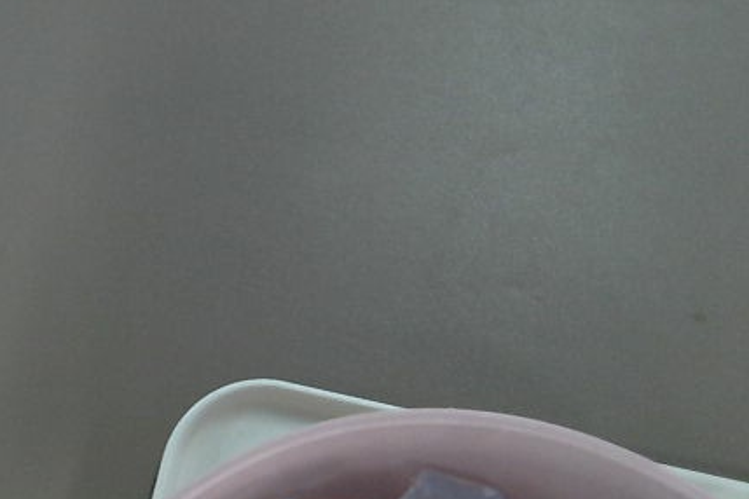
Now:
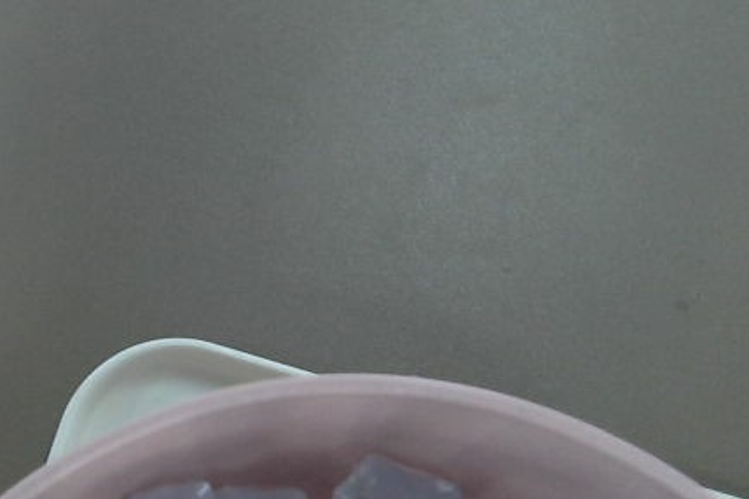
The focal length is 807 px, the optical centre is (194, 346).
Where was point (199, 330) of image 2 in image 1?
[272, 369]
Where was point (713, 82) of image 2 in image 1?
[715, 115]
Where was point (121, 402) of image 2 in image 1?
[211, 435]
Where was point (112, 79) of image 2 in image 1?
[181, 159]
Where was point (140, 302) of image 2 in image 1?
[220, 349]
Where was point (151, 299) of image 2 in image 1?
[229, 345]
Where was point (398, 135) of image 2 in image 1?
[433, 186]
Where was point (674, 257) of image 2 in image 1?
[689, 275]
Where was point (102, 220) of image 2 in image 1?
[182, 281]
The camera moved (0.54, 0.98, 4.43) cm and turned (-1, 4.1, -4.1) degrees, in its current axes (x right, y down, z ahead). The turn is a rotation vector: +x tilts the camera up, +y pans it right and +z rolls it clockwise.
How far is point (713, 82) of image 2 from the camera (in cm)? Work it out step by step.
Same point in image 1: (715, 115)
Lens distortion: small
Corrected for the turn = (715, 115) rotated by (1, -4.1, 4.1) degrees = (654, 144)
Parallax in y = 144 - 82 = 62 px
Pixels from centre = 144 - 346 = -202 px
Depth = (focal length · move down - pixels from centre · move ahead) / parallax = (807 · 0.98 - (-202) · 4.43) / 62 = (790.86 - (-894.86)) / 62 = 1685.72 / 62 = 27.2 cm
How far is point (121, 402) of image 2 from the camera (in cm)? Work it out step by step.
Same point in image 1: (211, 435)
Lens distortion: small
Corrected for the turn = (211, 435) rotated by (1, -4.1, 4.1) degrees = (147, 420)
Parallax in x = 147 - 121 = 26 px
Pixels from centre = 147 - 194 = -47 px
Depth = (focal length · move right - pixels from centre · move ahead) / parallax = (807 · 0.54 - (-47) · 4.43) / 26 = (435.78 - (-208.21)) / 26 = 643.99 / 26 = 24.8 cm
